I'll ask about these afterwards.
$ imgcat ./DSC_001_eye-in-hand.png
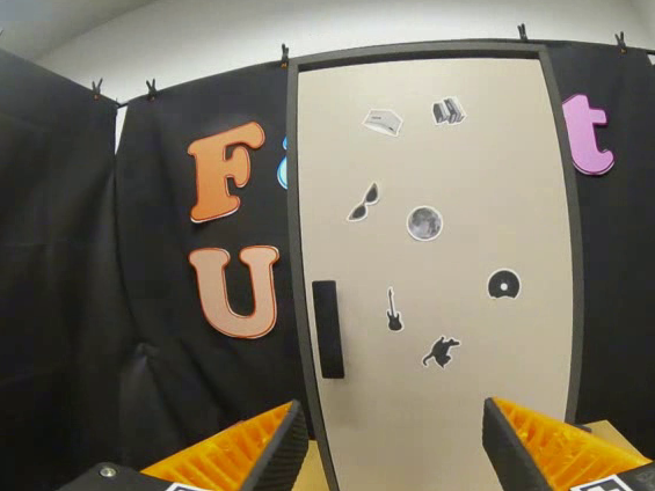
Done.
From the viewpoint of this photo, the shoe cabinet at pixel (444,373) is 0.456 metres away.
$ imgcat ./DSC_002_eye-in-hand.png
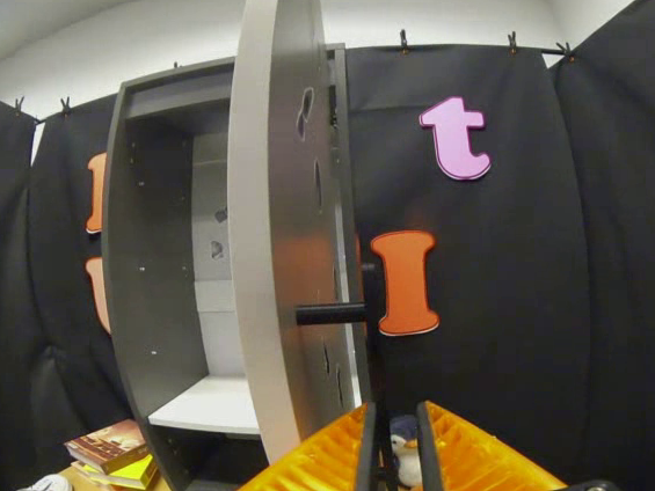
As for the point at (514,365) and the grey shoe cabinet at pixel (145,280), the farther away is the point at (514,365).
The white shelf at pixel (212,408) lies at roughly 0.571 metres from the camera.
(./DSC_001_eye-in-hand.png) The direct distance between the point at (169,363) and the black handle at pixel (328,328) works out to 0.902 metres.
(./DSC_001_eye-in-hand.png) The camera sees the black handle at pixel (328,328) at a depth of 0.470 metres.
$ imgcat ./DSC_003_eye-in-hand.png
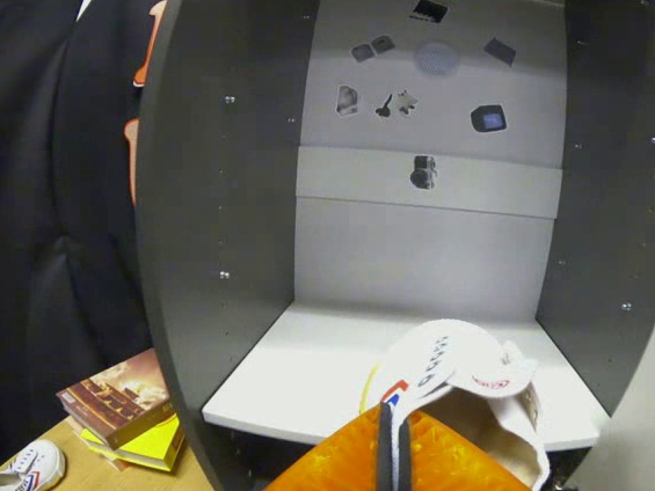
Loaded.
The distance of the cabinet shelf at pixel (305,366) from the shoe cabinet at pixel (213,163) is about 0.230 metres.
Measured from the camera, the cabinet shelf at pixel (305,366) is 0.357 metres away.
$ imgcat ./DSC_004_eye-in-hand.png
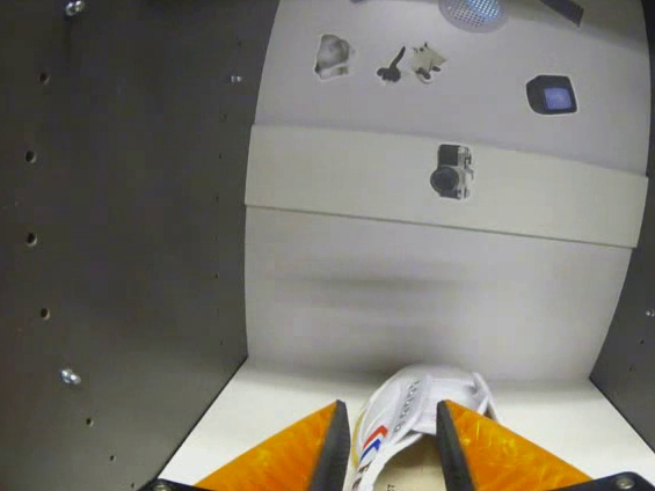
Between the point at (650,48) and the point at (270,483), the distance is 0.462 metres.
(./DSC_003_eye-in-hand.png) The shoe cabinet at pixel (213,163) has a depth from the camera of 0.286 metres.
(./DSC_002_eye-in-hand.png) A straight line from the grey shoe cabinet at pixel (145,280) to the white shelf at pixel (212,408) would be 0.269 metres long.
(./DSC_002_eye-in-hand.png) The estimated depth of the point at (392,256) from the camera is 0.891 metres.
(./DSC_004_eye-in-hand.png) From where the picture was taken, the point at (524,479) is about 0.074 metres away.
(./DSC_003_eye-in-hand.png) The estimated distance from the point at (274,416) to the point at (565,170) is 0.470 metres.
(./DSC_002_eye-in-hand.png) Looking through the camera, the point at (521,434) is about 0.788 metres away.
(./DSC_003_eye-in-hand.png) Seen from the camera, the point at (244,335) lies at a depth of 0.371 metres.
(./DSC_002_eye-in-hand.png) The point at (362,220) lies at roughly 0.918 metres from the camera.
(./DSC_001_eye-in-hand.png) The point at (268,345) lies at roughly 1.067 metres from the camera.
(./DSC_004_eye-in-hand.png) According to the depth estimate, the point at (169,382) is 0.210 metres from the camera.
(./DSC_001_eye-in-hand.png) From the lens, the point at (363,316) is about 0.481 metres away.
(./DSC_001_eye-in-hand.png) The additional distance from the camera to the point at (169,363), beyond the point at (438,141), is 0.662 metres.
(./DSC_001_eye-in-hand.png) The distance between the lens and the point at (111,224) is 1.134 metres.
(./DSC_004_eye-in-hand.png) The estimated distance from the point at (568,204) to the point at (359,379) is 0.262 metres.
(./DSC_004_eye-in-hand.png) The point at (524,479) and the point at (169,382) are 0.205 metres apart.
